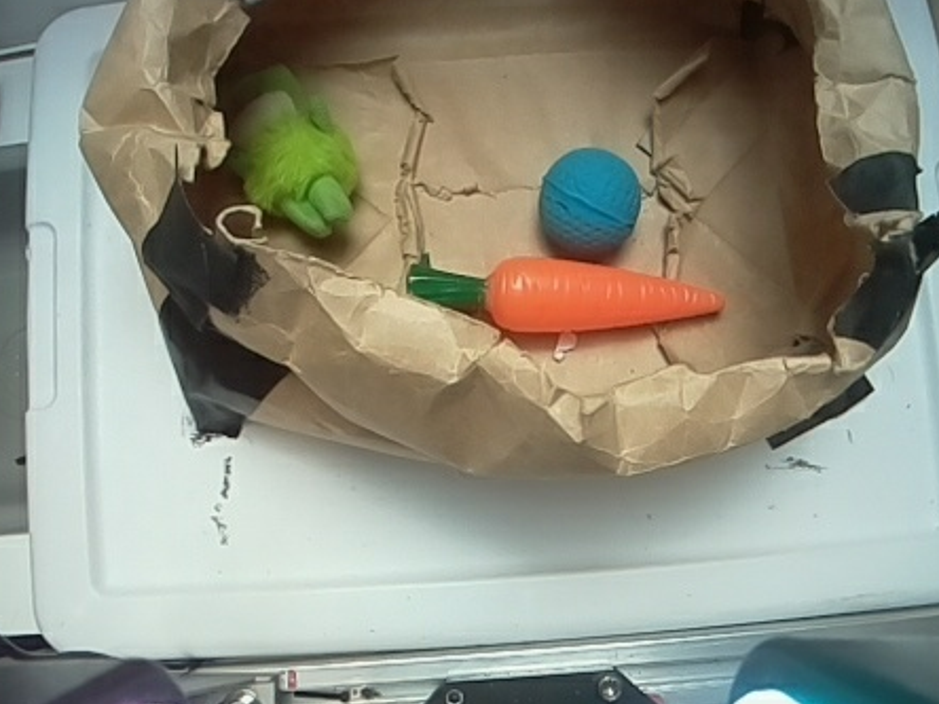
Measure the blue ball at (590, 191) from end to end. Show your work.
Actual size ≈ 4.3 cm
Endpoints: (590, 149), (590, 258)
Size in pixels = 258 - 149 = 109 px
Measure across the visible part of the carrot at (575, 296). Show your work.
Actual size ≈ 12.6 cm
Endpoints: (411, 293), (721, 299)
Size in pixels = √((721 - 411)² + (299 - 293)²) = 310 px
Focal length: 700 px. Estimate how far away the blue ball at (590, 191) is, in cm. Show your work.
Depth = focal length · actual size / size in pixels = 700 · 4.3 / 109 = 27.6 cm
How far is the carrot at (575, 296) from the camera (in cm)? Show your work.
Depth = focal length · actual size / size in pixels = 700 · 12.6 / 310 = 28.5 cm
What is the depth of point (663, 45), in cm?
29.9
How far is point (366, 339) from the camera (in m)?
0.19
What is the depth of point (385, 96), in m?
0.30
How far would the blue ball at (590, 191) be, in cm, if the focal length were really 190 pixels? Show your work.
Depth = focal length · actual size / size in pixels = 190 · 4.3 / 109 = 7.5 cm
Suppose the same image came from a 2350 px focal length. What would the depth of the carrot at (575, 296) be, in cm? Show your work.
Depth = focal length · actual size / size in pixels = 2350 · 12.6 / 310 = 95.5 cm
